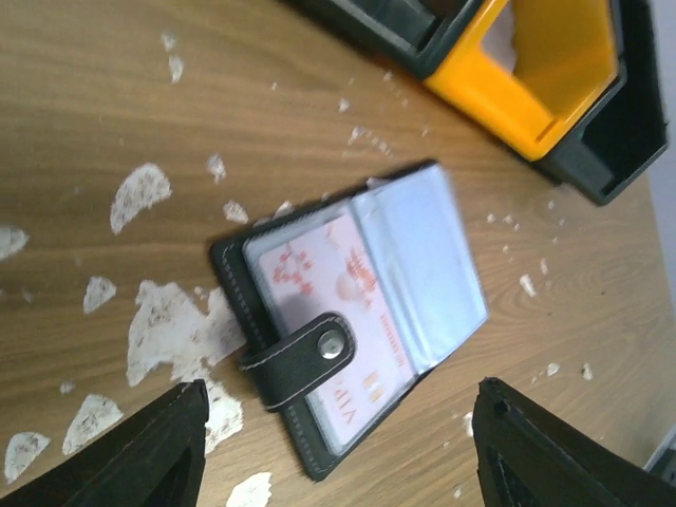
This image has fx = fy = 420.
Along the tool's pointing axis, how far past the tip is the snap strap seen at <317, 354> in mm? Tell me briefly. -> Still 48mm.
How much left-right adjustment before the fingers are lined up with the red-and-white card seen at <317, 276> in mm? Answer in a sentence. -> That's 9mm to the left.
How far to go forward till I'm level with the red-and-white card seen at <317, 276> in mm? Tell me briefly. -> 83mm more.
